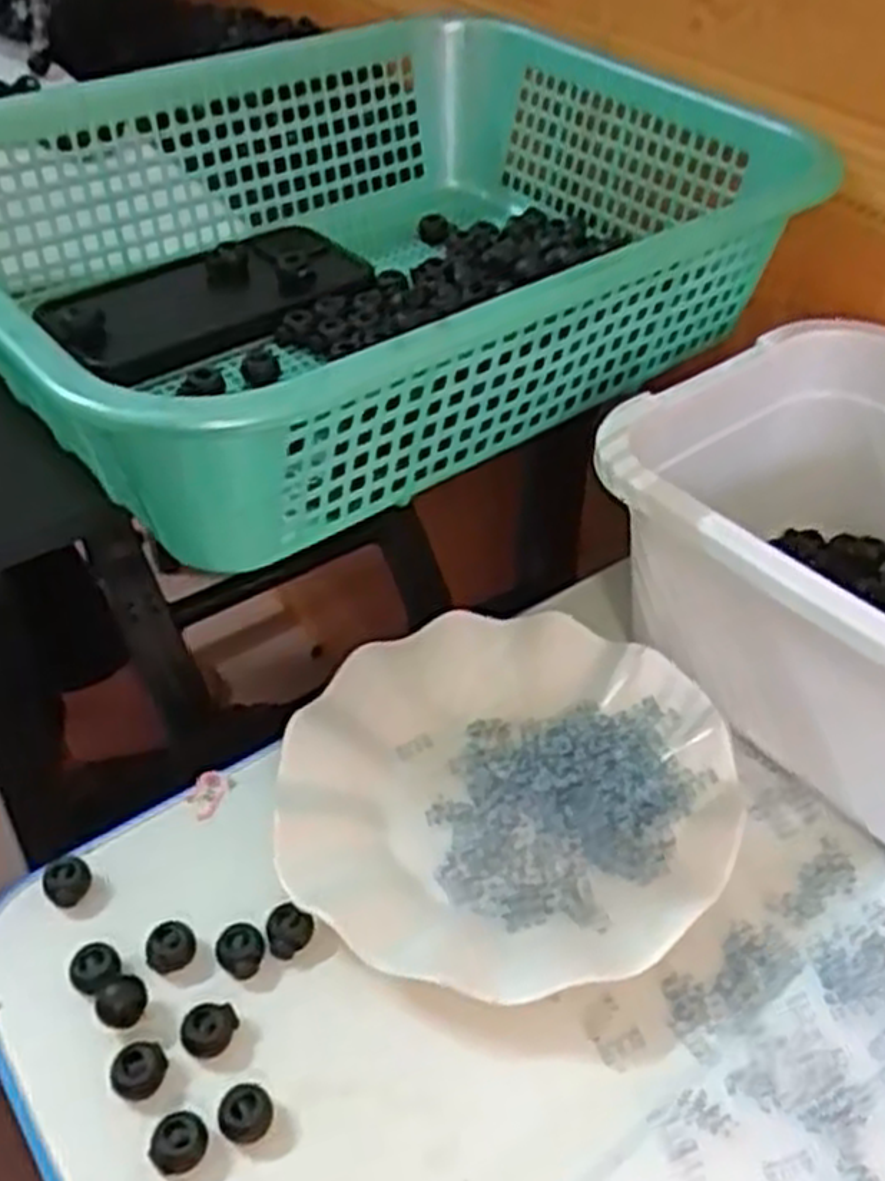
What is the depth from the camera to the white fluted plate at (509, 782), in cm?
46.0
